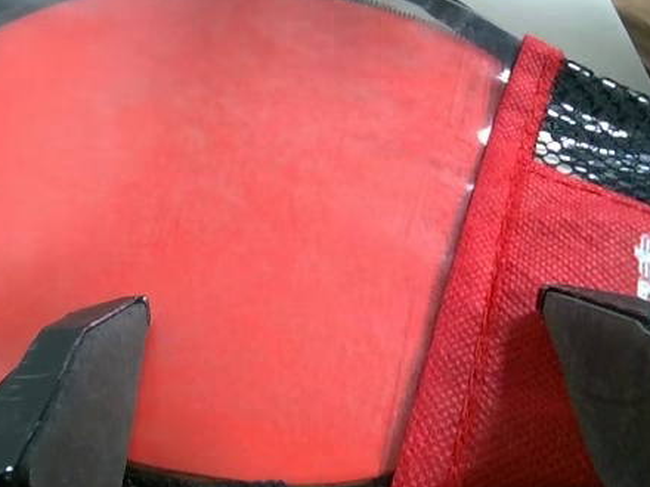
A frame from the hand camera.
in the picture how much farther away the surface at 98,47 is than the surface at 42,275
4.4 cm

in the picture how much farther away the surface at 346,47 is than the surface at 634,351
8.5 cm

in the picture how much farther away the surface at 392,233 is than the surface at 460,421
2.6 cm

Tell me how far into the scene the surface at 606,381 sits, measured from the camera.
8.6 cm

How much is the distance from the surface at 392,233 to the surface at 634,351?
5.4 cm

